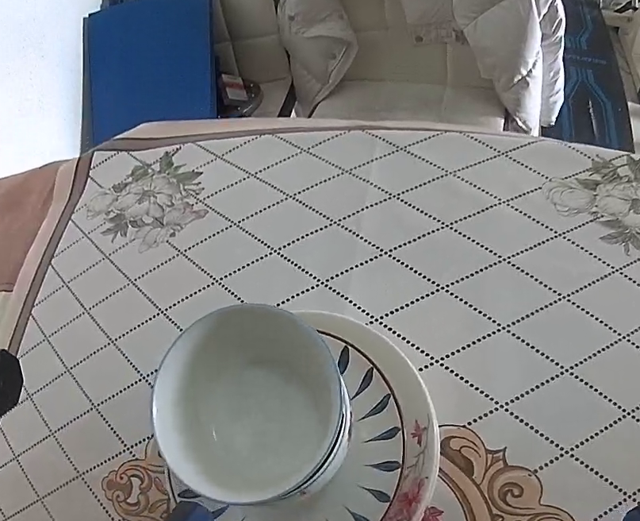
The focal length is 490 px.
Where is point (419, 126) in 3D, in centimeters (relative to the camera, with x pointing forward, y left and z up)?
(53.6, -10.6, 15.4)

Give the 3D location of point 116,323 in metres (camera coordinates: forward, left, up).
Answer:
(0.469, 0.209, -0.054)

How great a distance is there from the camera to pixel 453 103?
968 mm

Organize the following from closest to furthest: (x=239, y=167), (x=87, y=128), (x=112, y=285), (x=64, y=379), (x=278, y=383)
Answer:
1. (x=278, y=383)
2. (x=64, y=379)
3. (x=112, y=285)
4. (x=239, y=167)
5. (x=87, y=128)

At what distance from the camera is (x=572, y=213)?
42.1cm

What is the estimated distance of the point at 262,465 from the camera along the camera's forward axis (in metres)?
0.266

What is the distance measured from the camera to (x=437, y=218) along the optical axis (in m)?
0.448

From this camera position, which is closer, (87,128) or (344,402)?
(344,402)

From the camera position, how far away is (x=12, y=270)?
0.568m

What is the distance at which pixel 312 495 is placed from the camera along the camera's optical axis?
315 mm

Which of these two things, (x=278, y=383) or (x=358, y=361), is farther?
(x=358, y=361)

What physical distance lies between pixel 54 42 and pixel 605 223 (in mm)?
1075

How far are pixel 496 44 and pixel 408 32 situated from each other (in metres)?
0.191

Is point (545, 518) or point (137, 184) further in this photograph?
point (137, 184)

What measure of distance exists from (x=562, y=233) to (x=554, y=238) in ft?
0.034

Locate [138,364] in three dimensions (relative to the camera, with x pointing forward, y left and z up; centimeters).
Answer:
(43.6, 17.4, -9.0)

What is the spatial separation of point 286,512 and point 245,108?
94.6cm

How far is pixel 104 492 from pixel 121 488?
0.021 meters

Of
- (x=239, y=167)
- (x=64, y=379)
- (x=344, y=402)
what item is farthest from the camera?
(x=239, y=167)

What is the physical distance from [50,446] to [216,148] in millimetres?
374

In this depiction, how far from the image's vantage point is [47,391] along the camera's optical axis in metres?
0.449

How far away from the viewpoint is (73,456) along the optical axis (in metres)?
0.402

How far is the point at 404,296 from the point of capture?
0.409 metres
